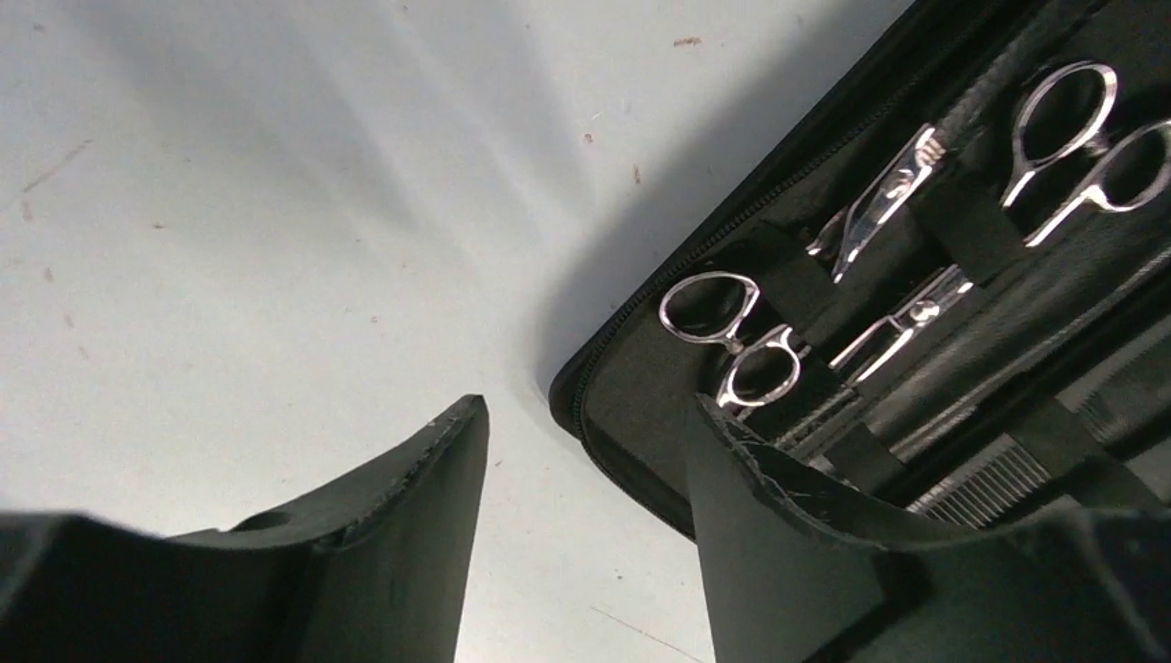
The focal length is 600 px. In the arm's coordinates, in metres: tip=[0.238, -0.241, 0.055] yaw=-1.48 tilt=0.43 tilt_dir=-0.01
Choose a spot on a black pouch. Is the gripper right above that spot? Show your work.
Black pouch: pixel (1047, 321)
Going straight down, the gripper lands at: (577, 326)
Gap right in the picture ≈ 0.150 m
Gap up in the picture ≈ 0.003 m
Picture right, in the arm's axes = (cos(yaw), sin(yaw)) = (cos(-1.48), sin(-1.48)) = (0.091, -0.996)
Picture up, in the arm's axes = (-sin(yaw), cos(yaw)) = (0.996, 0.091)
Move = gap right · picture right + gap up · picture up = 0.150 · (0.091, -0.996) + 0.003 · (0.996, 0.091) = (0.017, -0.149) m
New position = tip + move = (0.238, -0.241) + (0.017, -0.149) = (0.255, -0.390) m
Distance to move = √(0.017² + (-0.149)²) = 0.150 m
Lined up (within 0.02 m)? 0.150 ≥ 0.02, so no
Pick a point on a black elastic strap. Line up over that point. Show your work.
Black elastic strap: pixel (961, 217)
Going straight down, the gripper lands at: (577, 326)
Gap right in the picture ≈ 0.111 m
Gap up in the picture ≈ 0.038 m
Picture right, in the arm's axes = (cos(yaw), sin(yaw)) = (cos(-1.48), sin(-1.48)) = (0.091, -0.996)
Picture up, in the arm's axes = (-sin(yaw), cos(yaw)) = (0.996, 0.091)
Move = gap right · picture right + gap up · picture up = 0.111 · (0.091, -0.996) + 0.038 · (0.996, 0.091) = (0.048, -0.107) m
New position = tip + move = (0.238, -0.241) + (0.048, -0.107) = (0.286, -0.348) m
Distance to move = √(0.048² + (-0.107)²) = 0.117 m
Already lined up (within 0.02 m)? 0.117 ≥ 0.02, so no
